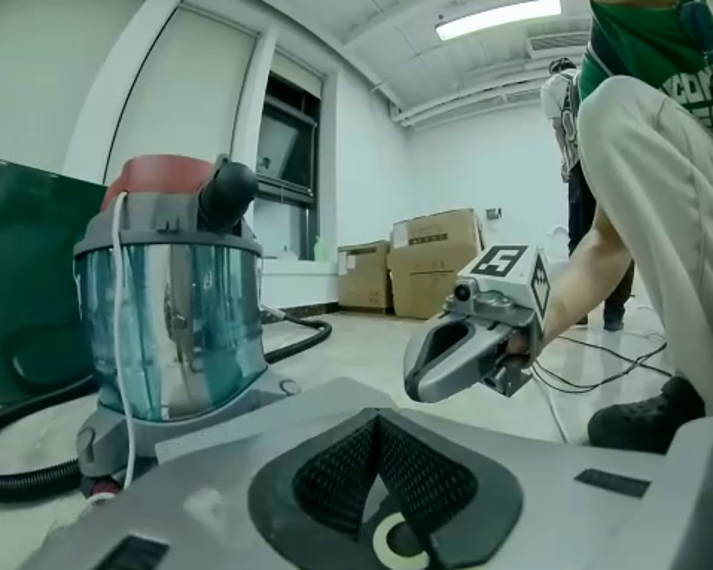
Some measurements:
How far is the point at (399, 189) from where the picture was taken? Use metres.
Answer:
Estimated at 2.743 m.
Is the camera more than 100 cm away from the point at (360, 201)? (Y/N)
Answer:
Y
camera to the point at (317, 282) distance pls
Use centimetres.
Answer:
Roughly 176.4 cm from the viewpoint.
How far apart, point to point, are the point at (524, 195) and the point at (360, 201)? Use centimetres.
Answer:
I'd say 185.8 cm.
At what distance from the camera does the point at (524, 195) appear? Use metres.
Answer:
About 2.096 m from the camera.
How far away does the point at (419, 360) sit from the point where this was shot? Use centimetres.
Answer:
Depth: 18.9 cm.
